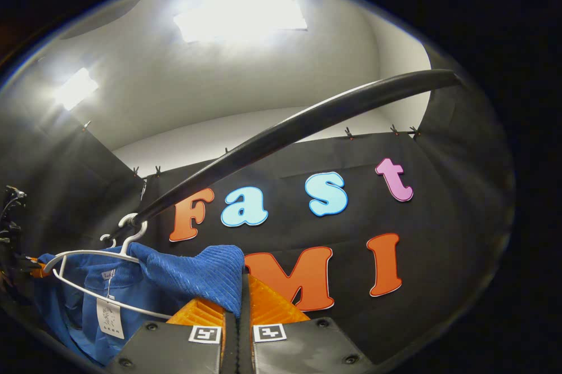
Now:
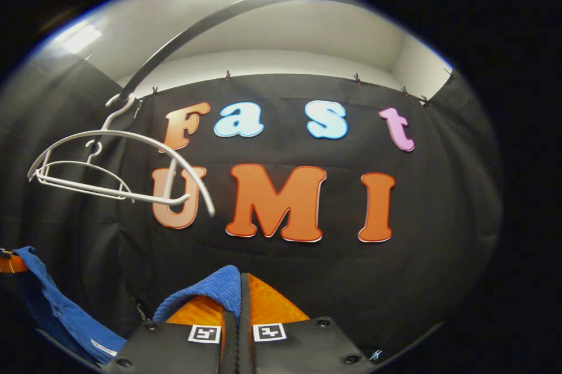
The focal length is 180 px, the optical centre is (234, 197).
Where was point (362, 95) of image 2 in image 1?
[357, 153]
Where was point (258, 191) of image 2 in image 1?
[270, 276]
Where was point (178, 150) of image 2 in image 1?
[189, 240]
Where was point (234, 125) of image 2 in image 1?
[240, 213]
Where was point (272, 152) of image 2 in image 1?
[279, 238]
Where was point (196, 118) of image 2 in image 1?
[202, 207]
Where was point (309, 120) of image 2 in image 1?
[310, 198]
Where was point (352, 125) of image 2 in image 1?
[351, 193]
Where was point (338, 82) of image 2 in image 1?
[332, 144]
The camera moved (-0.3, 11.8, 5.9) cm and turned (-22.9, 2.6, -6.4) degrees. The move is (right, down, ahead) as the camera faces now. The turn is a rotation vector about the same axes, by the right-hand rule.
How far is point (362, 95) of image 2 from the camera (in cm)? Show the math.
In image 1: (357, 153)
Lens distortion: too large to triangulate
Estimated depth ≈ 58.9 cm
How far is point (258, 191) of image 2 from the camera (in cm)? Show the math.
In image 1: (270, 276)
Lens distortion: too large to triangulate
Estimated depth ≈ 70.2 cm
